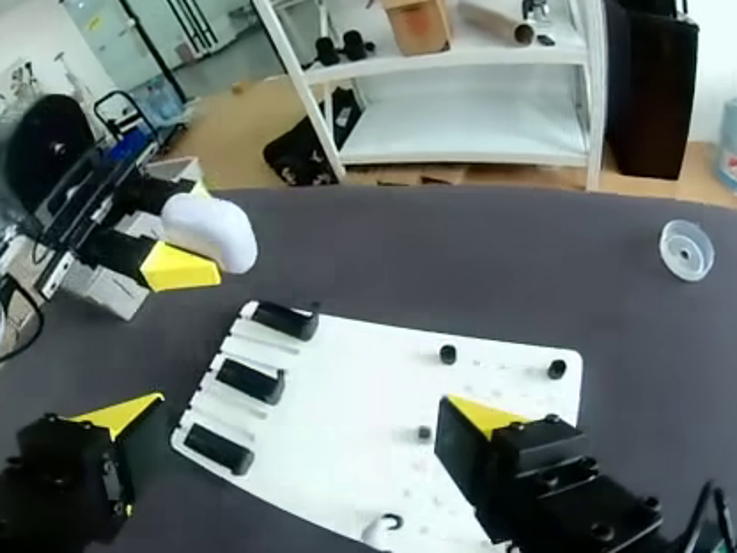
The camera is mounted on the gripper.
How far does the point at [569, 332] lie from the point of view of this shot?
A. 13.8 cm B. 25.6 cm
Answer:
B. 25.6 cm
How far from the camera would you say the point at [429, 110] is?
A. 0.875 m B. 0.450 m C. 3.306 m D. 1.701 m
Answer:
D. 1.701 m
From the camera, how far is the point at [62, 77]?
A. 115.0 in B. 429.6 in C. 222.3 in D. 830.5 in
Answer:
A. 115.0 in
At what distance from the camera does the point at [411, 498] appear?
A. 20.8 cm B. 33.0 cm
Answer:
A. 20.8 cm
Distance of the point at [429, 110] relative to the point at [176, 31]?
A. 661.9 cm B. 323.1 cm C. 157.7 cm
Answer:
B. 323.1 cm
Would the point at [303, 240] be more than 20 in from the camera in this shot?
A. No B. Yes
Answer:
A. No
